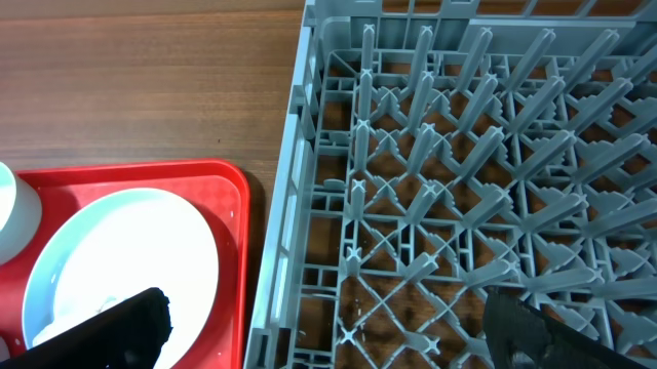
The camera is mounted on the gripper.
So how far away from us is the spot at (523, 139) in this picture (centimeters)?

Around 33.5 cm

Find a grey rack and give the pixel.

(462, 206)

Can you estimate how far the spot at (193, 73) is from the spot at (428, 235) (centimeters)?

Around 34.6 cm

